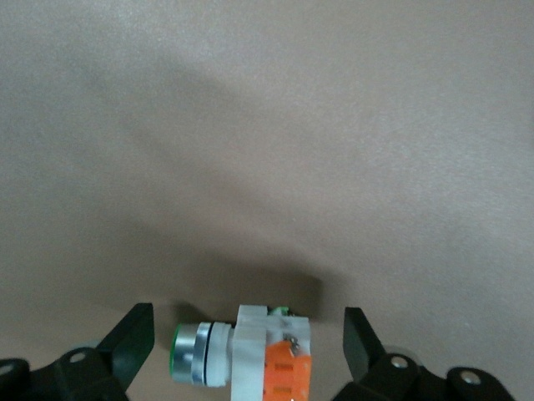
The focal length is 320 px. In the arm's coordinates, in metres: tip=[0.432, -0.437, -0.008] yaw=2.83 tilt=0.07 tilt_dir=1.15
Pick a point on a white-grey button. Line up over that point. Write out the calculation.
White-grey button: pixel (250, 356)
Going straight down, the gripper lands at: (249, 326)
Offset right in the picture ≈ 0.004 m
Offset up in the picture ≈ 0.005 m (measured parallel to the ground, though from here the point appears below the landing spot)
Picture right, in the arm's axes = (cos(yaw), sin(yaw)) = (cos(2.83), sin(2.83)) = (-0.952, 0.307)
Picture up, in the arm's axes = (-sin(yaw), cos(yaw)) = (-0.307, -0.952)
Move = offset right · picture right + offset up · picture up = 0.004 · (-0.952, 0.307) + 0.005 · (-0.307, -0.952) = (-0.005, -0.004) m
Goal = tip + move = (0.432, -0.437) + (-0.005, -0.004) = (0.427, -0.441) m
Length of the move = √((-0.005)² + (-0.004)²) = 0.006 m
Lined up before the move (within 0.02 m)? 0.006 < 0.02, so yes
